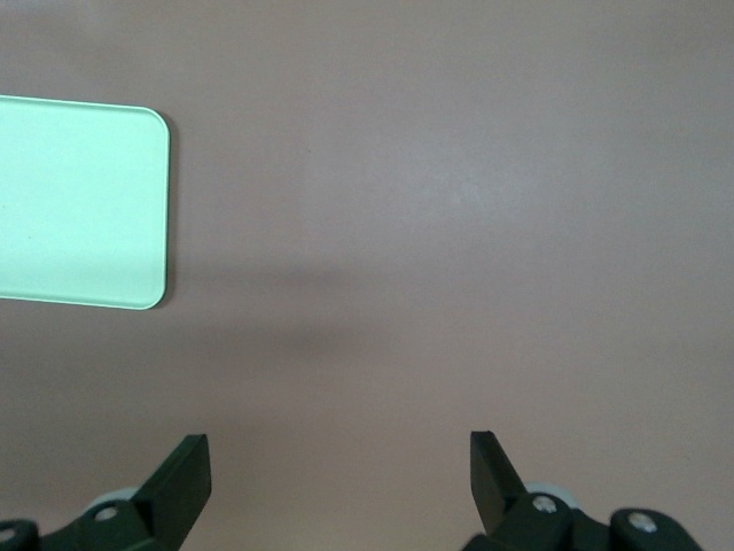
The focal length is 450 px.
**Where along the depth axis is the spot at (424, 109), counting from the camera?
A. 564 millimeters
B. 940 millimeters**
A

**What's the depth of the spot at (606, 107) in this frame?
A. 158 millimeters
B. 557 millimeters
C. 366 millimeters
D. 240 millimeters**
B

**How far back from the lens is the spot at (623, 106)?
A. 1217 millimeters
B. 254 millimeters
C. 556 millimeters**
C

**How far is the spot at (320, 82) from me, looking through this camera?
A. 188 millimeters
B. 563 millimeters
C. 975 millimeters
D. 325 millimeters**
B

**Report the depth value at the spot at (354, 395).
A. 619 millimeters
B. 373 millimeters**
A

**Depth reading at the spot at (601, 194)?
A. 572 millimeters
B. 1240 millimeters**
A

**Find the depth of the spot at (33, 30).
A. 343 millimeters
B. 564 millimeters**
B

